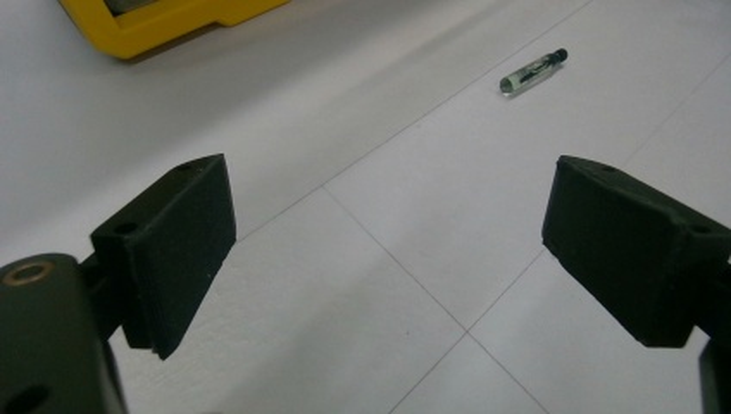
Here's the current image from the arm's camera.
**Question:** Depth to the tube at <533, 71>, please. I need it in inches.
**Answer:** 8.8

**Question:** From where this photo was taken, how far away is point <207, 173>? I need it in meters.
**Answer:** 0.086

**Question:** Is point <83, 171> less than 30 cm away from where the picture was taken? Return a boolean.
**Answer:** true

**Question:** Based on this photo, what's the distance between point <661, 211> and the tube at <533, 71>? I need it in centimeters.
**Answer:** 18.2

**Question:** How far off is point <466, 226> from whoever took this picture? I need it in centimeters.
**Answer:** 17.2

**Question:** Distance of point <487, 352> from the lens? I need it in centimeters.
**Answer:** 14.4

